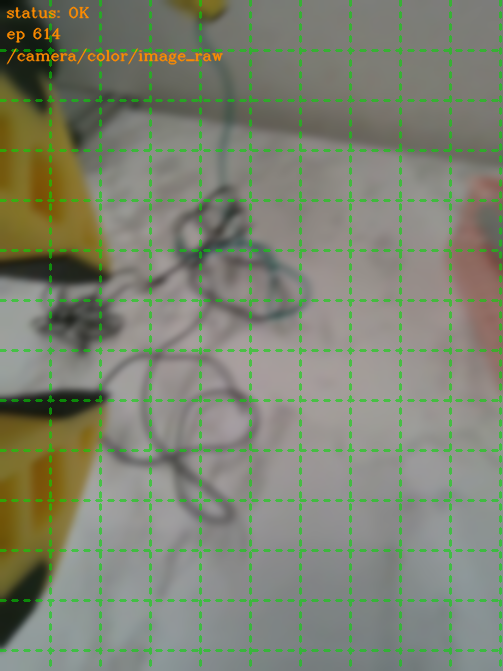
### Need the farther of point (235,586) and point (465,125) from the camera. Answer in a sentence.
Between point (465,125) and point (235,586), the one that lies farther from the camera is point (465,125).

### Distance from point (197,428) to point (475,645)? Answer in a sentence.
Going straight from point (475,645) to point (197,428) covers 165 mm.

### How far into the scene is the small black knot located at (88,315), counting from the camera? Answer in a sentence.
The depth of the small black knot located at (88,315) is 299 mm.

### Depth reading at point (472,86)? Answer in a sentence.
The estimated depth of point (472,86) from the camera is 649 mm.

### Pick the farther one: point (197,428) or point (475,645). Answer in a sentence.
From the camera's viewpoint, the farther of point (197,428) and point (475,645) is point (197,428).

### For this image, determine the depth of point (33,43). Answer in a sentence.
The distance from the camera to point (33,43) comes out to 383 mm.

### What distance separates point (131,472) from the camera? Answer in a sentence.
Relative to the camera, point (131,472) sits at a depth of 219 mm.

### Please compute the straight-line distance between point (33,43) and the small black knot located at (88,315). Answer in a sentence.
The direct distance between point (33,43) and the small black knot located at (88,315) works out to 284 mm.

